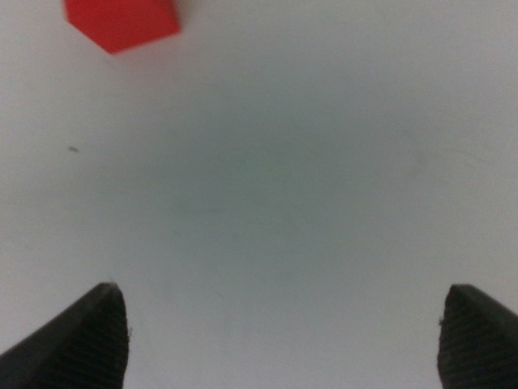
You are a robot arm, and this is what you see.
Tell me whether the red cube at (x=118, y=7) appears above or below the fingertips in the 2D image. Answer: above
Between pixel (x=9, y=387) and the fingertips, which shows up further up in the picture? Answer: the fingertips
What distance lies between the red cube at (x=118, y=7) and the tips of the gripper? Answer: 23.0 centimeters
